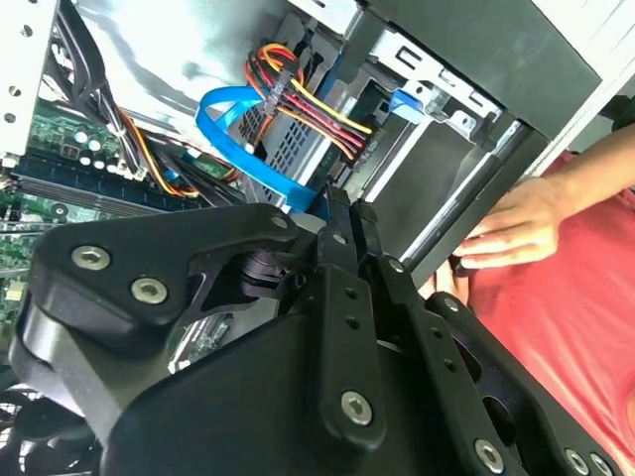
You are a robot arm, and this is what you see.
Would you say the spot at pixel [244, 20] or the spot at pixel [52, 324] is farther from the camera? the spot at pixel [244, 20]
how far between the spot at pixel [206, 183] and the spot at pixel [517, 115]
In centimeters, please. approximately 19.3cm
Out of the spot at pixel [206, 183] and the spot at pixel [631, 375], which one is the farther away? the spot at pixel [631, 375]
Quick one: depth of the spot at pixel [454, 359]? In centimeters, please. approximately 8.6cm
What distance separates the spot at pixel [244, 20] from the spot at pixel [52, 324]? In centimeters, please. approximately 27.6cm
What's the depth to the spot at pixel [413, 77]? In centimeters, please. approximately 16.4cm
